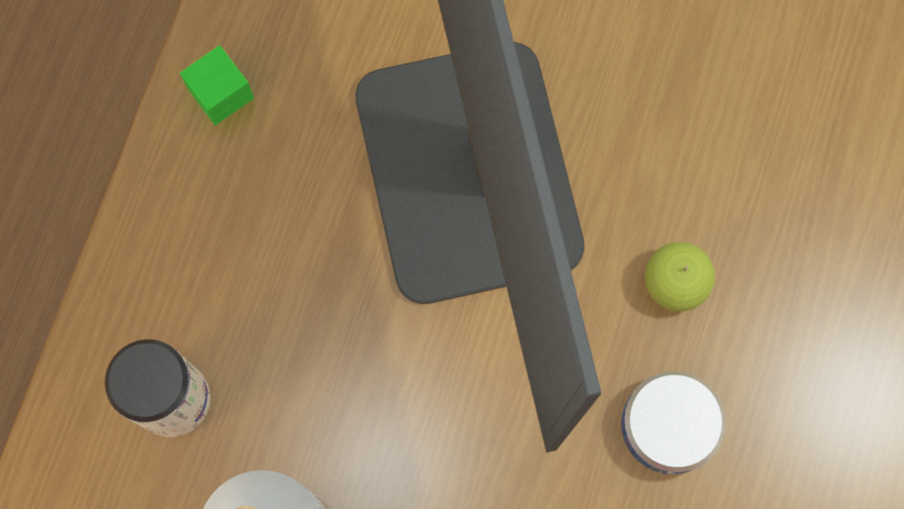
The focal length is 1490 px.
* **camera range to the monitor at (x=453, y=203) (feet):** 4.3
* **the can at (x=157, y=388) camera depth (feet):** 3.8
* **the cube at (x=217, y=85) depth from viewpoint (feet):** 4.3
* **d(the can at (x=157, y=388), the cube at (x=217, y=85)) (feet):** 1.0
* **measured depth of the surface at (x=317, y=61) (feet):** 4.5
